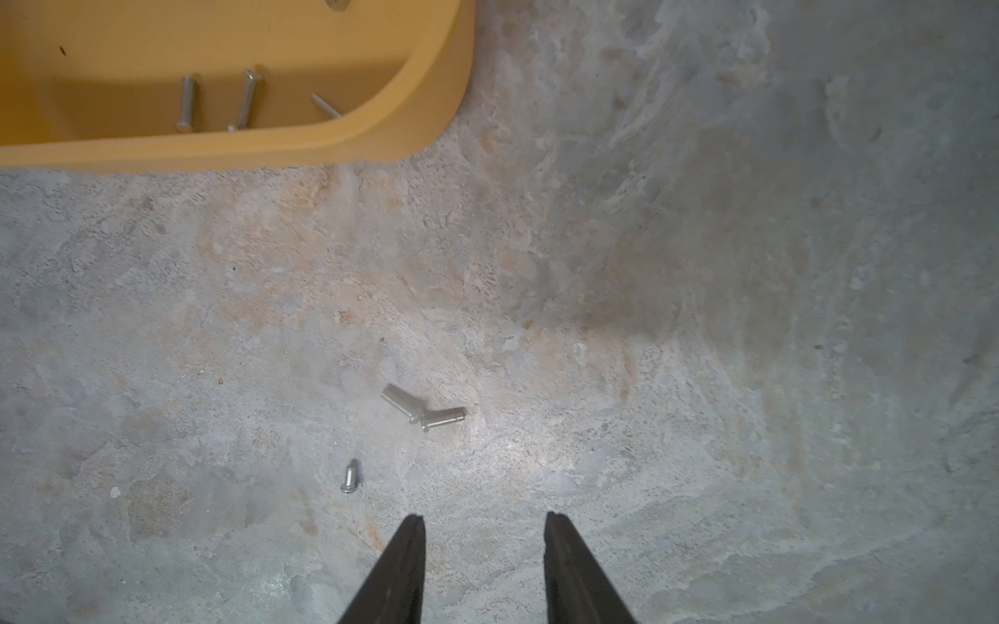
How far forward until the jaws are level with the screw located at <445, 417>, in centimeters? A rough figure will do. To be level with the screw located at <445, 417>, the gripper must still advance 8 centimeters.
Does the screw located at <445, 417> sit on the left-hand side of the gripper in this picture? Yes
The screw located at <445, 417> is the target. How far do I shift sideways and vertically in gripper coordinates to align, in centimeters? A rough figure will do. The in-plane displacement from the gripper axis to the screw located at <445, 417> amounts to 2 centimeters left and 3 centimeters down.
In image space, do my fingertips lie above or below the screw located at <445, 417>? In the photo, the fingertips are below the screw located at <445, 417>.
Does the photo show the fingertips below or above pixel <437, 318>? In the photo, the fingertips are below pixel <437, 318>.
